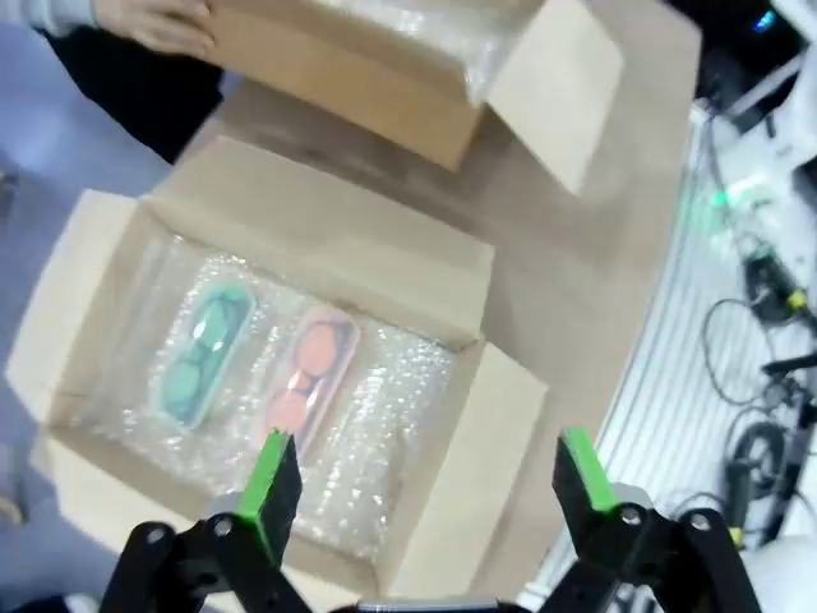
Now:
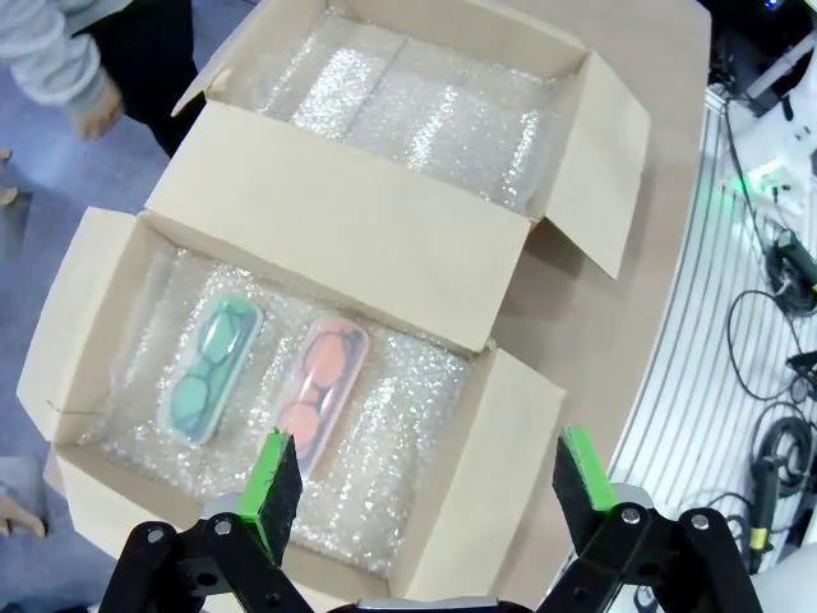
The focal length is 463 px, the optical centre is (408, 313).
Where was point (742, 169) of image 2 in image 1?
[723, 182]
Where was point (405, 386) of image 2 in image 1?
[394, 376]
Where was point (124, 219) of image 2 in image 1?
[124, 202]
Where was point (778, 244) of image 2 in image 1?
[755, 256]
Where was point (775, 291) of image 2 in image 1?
[752, 301]
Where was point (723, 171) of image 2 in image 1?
[704, 184]
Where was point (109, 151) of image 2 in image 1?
[97, 138]
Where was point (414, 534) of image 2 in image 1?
[400, 522]
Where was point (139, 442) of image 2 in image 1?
[130, 426]
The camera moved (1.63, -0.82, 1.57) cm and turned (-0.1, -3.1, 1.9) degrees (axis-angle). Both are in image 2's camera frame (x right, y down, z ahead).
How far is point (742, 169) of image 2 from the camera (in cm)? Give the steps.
Match in image 1: (723, 182)
Lens distortion: too large to triangulate
Depth: about 70.9 cm
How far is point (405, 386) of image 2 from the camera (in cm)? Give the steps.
Match in image 1: (394, 376)
Lens distortion: small
Without the rotation = (394, 376) rotated by (0.1, 3.1, -1.9) degrees = (421, 375)
Parallax in x = 421 - 405 = 16 px
Pixels from centre = 421 - 408 = 13 px
Depth = (focal length * move right - pixels from centre * move ahead) / parallax = (463 * 1.63 - 13 * 1.57) / 16 = (754.69 - 20.41) / 16 = 734.28 / 16 = 45.9 cm
